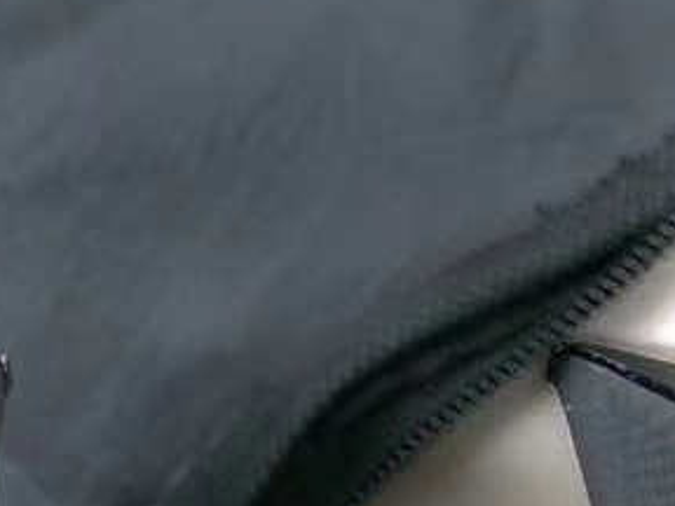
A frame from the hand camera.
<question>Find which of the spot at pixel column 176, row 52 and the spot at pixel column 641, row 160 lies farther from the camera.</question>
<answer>spot at pixel column 176, row 52</answer>
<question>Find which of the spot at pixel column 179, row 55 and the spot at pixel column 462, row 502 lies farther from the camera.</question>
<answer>spot at pixel column 179, row 55</answer>
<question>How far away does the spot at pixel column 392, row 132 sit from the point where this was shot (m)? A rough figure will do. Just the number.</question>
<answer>0.12</answer>
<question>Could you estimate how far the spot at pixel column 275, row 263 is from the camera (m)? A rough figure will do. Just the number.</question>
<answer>0.12</answer>
